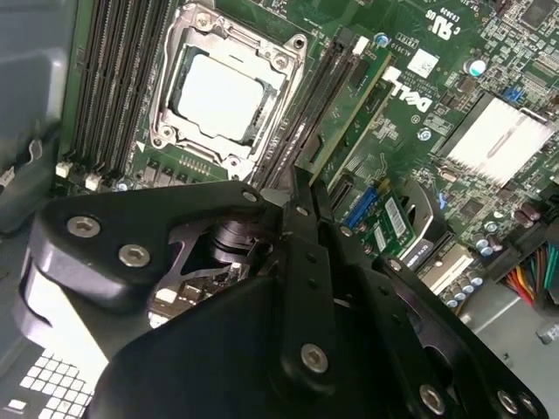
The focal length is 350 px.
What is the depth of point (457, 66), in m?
0.191
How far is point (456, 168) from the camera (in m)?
0.223
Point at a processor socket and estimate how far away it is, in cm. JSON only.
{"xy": [228, 83], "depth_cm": 19.9}
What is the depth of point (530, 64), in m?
0.188
